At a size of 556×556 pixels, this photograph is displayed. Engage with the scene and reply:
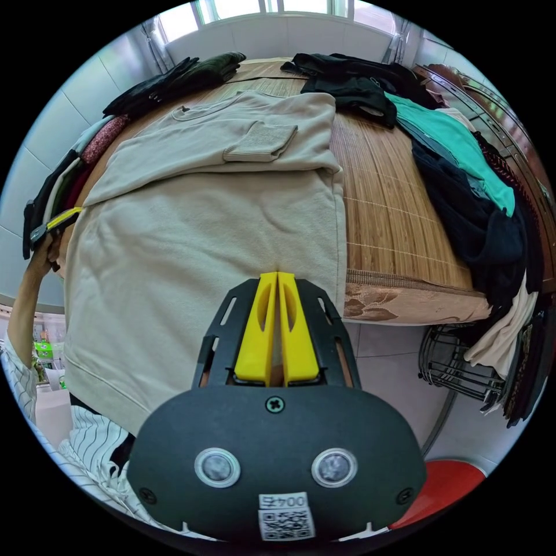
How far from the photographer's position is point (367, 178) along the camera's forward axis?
207 mm

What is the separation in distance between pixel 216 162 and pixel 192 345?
9.44 inches

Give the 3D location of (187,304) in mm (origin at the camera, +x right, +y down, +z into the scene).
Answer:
(-105, 26, 166)

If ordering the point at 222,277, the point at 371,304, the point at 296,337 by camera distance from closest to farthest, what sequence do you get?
1. the point at 296,337
2. the point at 222,277
3. the point at 371,304

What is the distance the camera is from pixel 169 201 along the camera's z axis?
19.0 centimetres

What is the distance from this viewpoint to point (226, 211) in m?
0.184

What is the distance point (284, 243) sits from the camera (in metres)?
0.174

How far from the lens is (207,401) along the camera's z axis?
0.145 ft

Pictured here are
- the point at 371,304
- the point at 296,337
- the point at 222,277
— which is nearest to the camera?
the point at 296,337

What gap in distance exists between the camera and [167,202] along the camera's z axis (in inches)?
7.44

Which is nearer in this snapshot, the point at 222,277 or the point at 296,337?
the point at 296,337

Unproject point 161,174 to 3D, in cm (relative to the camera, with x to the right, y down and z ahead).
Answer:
(-19.3, -17.6, 18.7)

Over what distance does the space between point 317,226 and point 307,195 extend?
0.048 m

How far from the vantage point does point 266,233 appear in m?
0.177

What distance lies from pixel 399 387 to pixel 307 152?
43.14 inches

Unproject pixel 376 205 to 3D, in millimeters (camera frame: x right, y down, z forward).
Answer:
(142, -112, 196)

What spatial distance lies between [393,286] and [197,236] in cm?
25.5

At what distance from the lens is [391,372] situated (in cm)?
66.3

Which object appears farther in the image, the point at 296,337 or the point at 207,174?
the point at 207,174

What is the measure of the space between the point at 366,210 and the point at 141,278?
32.7 centimetres

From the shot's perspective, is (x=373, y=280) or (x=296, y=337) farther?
(x=373, y=280)

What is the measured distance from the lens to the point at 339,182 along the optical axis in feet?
0.620

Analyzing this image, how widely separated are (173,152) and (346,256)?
1.142ft
